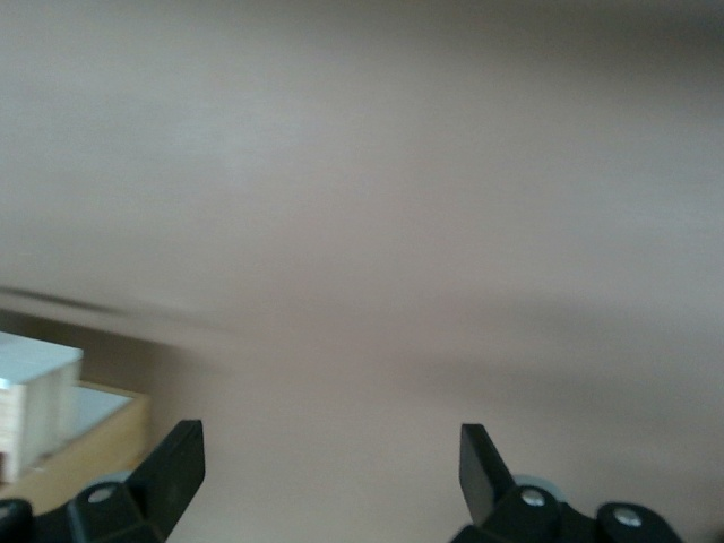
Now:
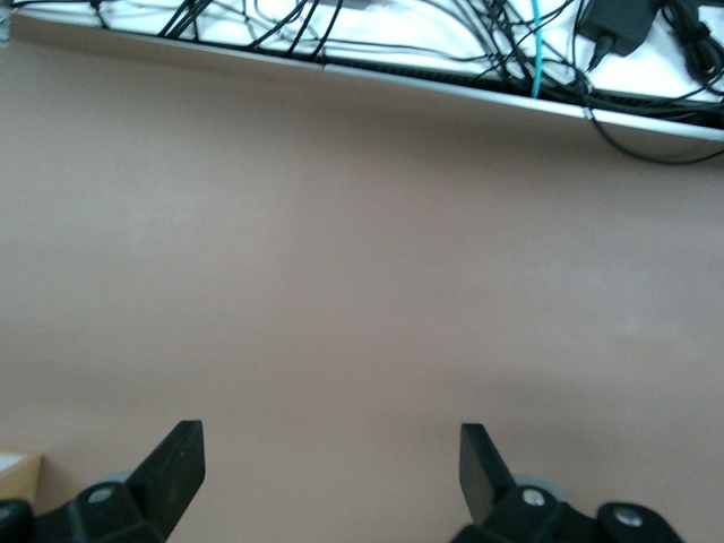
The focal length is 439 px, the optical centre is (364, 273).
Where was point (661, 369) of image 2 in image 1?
out of view
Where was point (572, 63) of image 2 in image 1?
out of view
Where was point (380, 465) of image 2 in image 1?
[504, 434]
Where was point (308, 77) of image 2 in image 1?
out of view
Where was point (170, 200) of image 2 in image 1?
[270, 122]
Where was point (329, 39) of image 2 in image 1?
out of view
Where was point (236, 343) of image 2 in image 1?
[347, 292]
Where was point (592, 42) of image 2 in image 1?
out of view
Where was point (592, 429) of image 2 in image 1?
out of view
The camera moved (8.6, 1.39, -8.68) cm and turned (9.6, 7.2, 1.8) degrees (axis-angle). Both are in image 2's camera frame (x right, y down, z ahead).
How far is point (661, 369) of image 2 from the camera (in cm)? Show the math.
Match in image 1: out of view, so can't triangulate
Depth ≈ 59.1 cm
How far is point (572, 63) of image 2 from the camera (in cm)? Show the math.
Match in image 1: out of view, so can't triangulate
Depth ≈ 56.7 cm
